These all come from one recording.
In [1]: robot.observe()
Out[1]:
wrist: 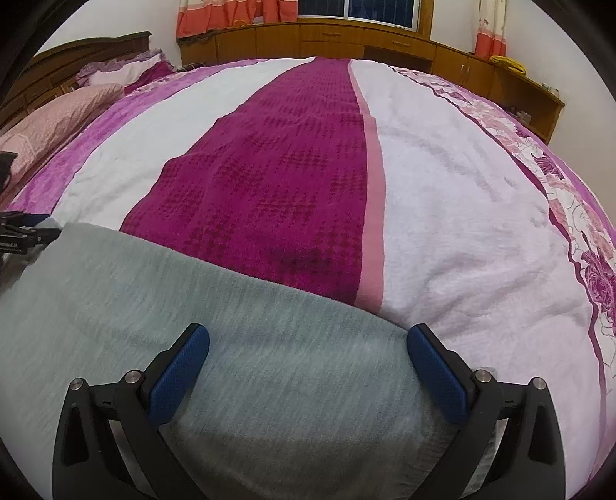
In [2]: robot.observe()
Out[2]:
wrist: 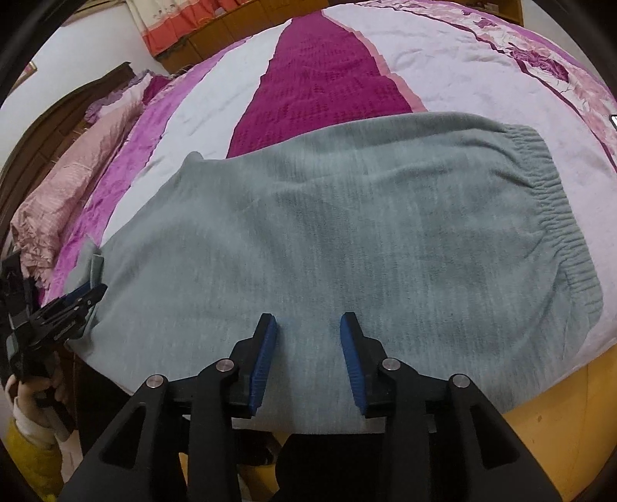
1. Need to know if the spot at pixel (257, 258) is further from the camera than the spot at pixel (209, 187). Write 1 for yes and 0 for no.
0
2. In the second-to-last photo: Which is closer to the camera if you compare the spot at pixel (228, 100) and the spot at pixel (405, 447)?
The spot at pixel (405, 447)
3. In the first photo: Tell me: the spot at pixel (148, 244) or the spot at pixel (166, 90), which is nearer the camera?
The spot at pixel (148, 244)
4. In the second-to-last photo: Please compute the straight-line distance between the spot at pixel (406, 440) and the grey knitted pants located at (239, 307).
8.7 cm
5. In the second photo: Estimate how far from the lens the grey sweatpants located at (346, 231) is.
11.8 cm
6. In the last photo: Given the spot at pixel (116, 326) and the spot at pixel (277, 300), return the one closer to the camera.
The spot at pixel (277, 300)
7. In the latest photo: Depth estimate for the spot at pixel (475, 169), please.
9.1 cm
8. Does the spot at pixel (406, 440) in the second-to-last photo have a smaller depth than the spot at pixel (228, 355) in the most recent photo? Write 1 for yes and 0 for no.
1
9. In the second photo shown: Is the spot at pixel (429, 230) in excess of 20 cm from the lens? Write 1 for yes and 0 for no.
0
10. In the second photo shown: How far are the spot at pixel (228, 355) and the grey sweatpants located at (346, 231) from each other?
9.3 cm
